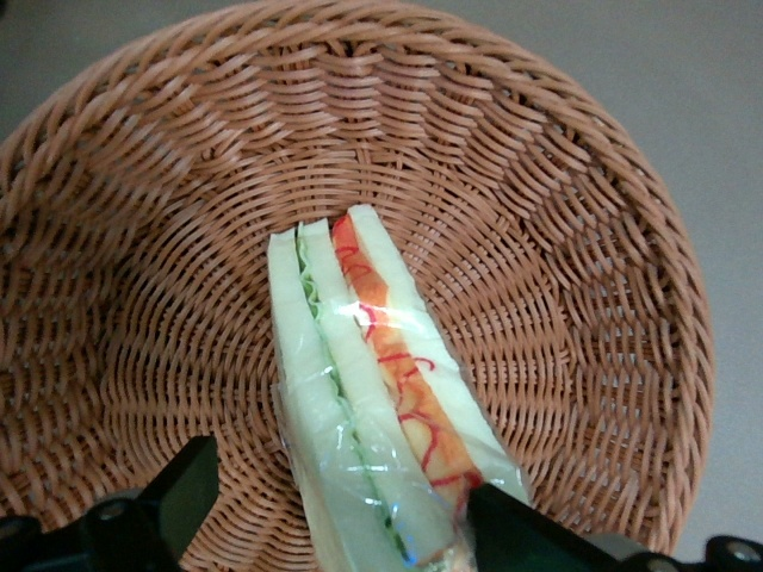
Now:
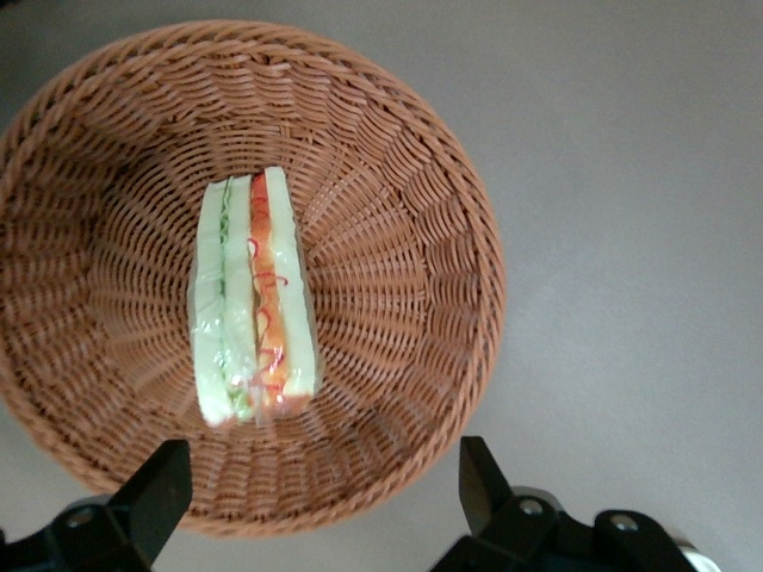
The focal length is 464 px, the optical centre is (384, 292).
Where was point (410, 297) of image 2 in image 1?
[550, 360]
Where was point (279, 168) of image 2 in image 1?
[367, 206]
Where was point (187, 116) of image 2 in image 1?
[230, 148]
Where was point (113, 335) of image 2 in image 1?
[141, 467]
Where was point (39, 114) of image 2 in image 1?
[23, 159]
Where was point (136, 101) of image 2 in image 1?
[162, 131]
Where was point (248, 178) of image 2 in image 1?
[324, 223]
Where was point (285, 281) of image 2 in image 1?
[430, 364]
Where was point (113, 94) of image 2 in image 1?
[131, 121]
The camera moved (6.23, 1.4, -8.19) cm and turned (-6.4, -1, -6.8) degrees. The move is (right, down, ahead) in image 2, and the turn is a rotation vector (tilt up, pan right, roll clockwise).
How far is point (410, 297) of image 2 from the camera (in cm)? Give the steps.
In image 1: (550, 360)
Lens distortion: small
Without the rotation = (550, 360) rotated by (6.4, 1, 6.8) degrees = (551, 328)
Parallax in x = 551 - 410 = 141 px
Pixels from centre = 551 - 384 = 167 px
Depth = (focal length * move right - pixels from centre * move ahead) / parallax = (464 * 6.23 - 167 * (-8.19)) / 141 = (2890.72 - (-1367.73)) / 141 = 4258.45 / 141 = 30.2 cm
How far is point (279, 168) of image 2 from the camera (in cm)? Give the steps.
In image 1: (367, 206)
Lens distortion: small
Without the rotation = (367, 206) rotated by (6.4, 1, 6.8) degrees = (388, 150)
Parallax in x = 388 - 279 = 109 px
Pixels from centre = 388 - 384 = 4 px
Depth = (focal length * move right - pixels from centre * move ahead) / parallax = (464 * 6.23 - 4 * (-8.19)) / 109 = (2890.72 - (-32.76)) / 109 = 2923.48 / 109 = 26.8 cm
